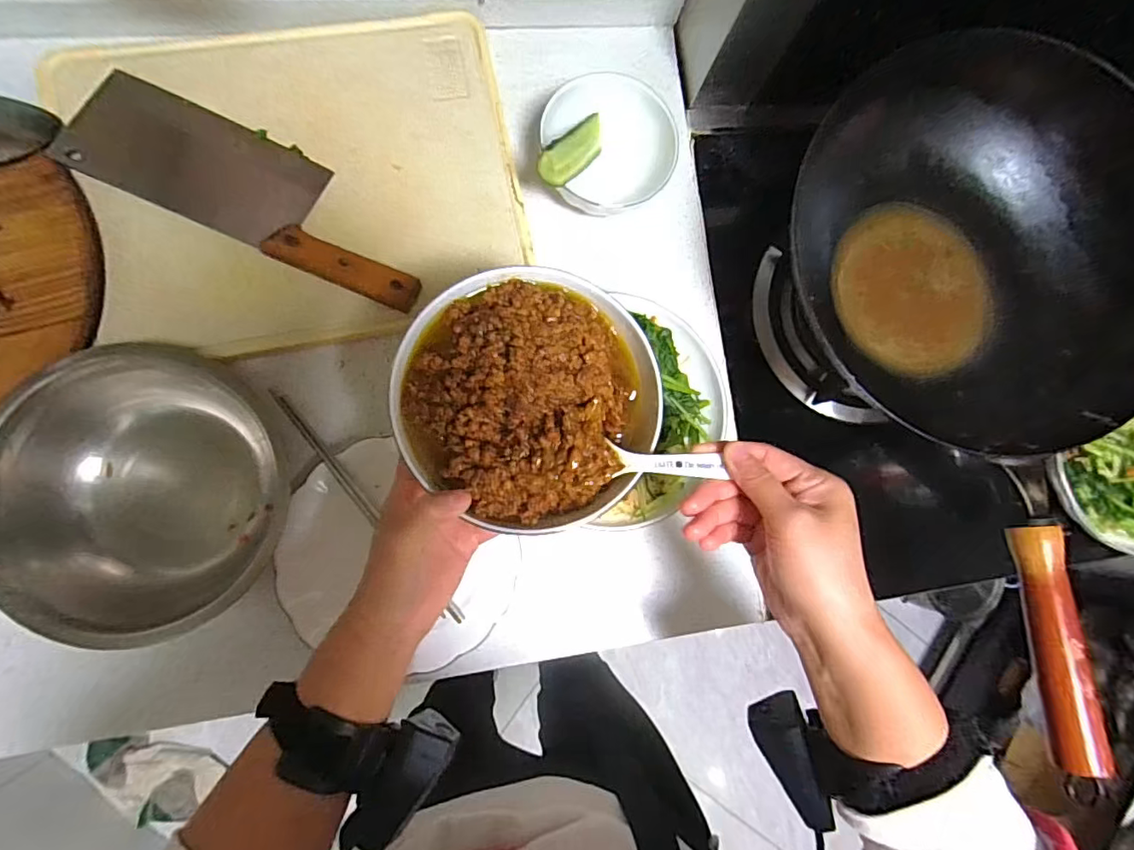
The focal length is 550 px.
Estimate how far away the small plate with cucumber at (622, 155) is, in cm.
47.0
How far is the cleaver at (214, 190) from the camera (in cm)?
44.8
